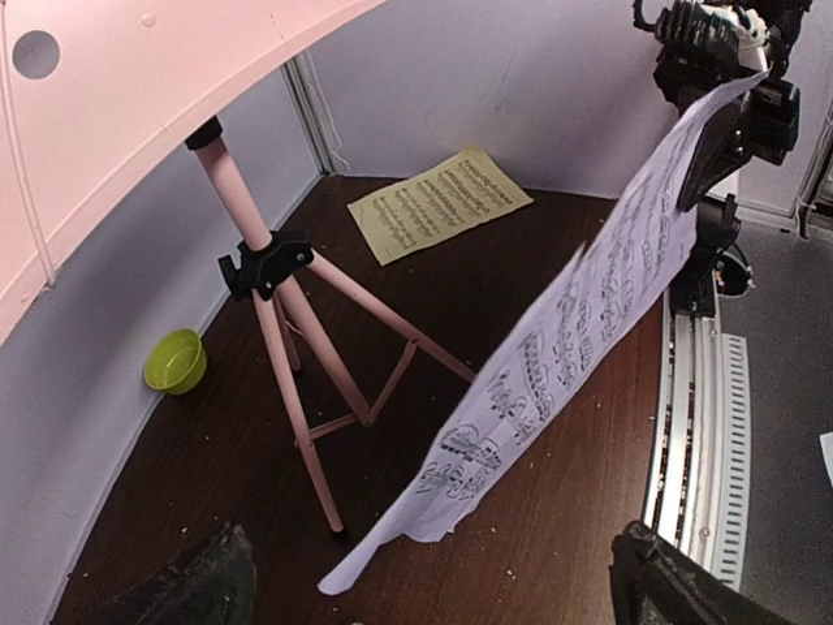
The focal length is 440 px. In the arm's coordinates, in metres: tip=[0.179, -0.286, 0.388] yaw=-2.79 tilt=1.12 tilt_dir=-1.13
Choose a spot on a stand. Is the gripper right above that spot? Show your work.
Stand: pixel (270, 254)
Going straight down, the gripper lands at: (500, 609)
Error right in the image ≈ -0.127 m
Error up in the image ≈ 0.204 m
Image right, in the arm's axes = (cos(yaw), sin(yaw)) = (cos(-2.79), sin(-2.79)) = (-0.939, -0.344)
Image up, in the arm's axes = (-sin(yaw), cos(yaw)) = (0.344, -0.939)
Move = error right * image right + error up * image up = -0.127 * (-0.939, -0.344) + 0.204 * (0.344, -0.939) = (0.189, -0.148) m
New position = tip + move = (0.179, -0.286) + (0.189, -0.148) = (0.368, -0.434) m
Length of the move = sqrt(0.189^2 + (-0.148)^2) = 0.240 m
Lined up (within 0.02 m)? 0.240 >= 0.02, so no
